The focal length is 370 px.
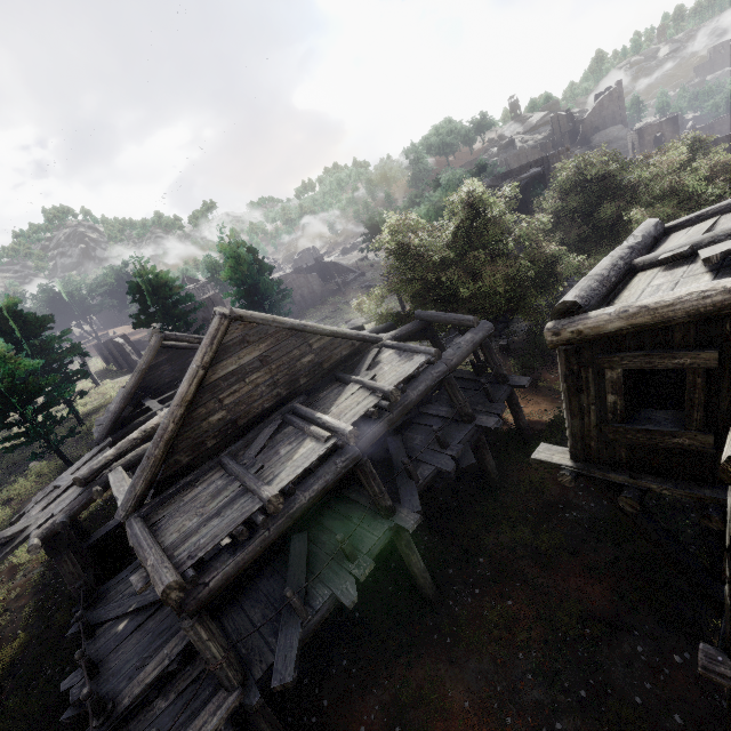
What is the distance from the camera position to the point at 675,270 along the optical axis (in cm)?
567

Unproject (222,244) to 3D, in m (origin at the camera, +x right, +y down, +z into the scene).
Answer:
(-10.13, -8.52, 25.83)

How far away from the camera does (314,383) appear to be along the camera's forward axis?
1109 cm

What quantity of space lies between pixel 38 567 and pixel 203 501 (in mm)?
14331

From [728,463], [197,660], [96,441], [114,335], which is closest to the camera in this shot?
[728,463]

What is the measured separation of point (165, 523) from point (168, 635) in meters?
3.26

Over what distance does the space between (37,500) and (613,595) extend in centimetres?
1835

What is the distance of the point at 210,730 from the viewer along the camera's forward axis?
644 centimetres

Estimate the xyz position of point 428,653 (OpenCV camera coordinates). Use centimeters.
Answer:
(161, 732, 927)

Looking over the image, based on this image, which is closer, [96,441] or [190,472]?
[190,472]

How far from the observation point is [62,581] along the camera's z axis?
14.5m

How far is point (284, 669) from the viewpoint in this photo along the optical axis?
699cm

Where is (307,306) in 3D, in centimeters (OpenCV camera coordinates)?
(-864, -881, 5472)

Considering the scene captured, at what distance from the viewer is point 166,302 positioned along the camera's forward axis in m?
32.0

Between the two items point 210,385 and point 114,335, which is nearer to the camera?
point 210,385

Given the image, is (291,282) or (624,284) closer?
(624,284)

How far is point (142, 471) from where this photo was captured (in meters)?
8.25

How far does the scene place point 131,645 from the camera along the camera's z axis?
8.97 m

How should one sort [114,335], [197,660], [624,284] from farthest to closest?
[114,335] > [197,660] > [624,284]

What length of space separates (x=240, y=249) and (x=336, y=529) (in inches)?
864

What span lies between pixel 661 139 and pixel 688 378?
9784cm

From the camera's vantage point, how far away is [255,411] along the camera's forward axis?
995 cm

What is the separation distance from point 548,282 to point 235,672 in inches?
633
